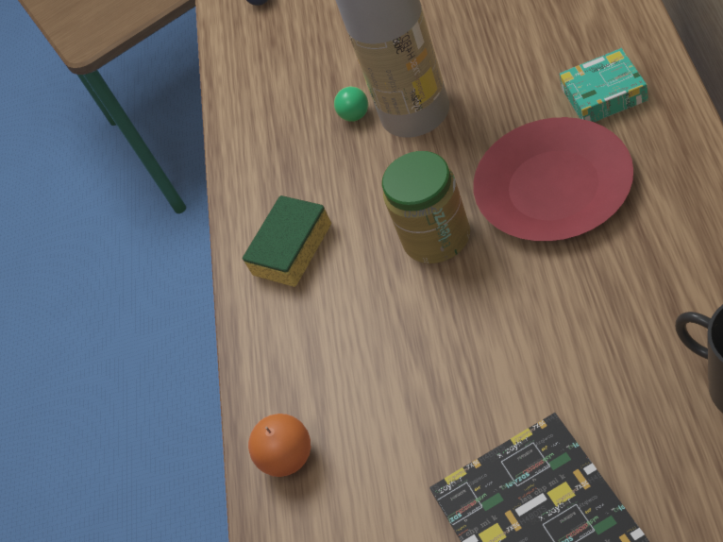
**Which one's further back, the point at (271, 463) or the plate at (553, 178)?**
plate at (553, 178)

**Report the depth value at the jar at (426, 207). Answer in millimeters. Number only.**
1068

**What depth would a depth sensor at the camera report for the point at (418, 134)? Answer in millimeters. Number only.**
1261

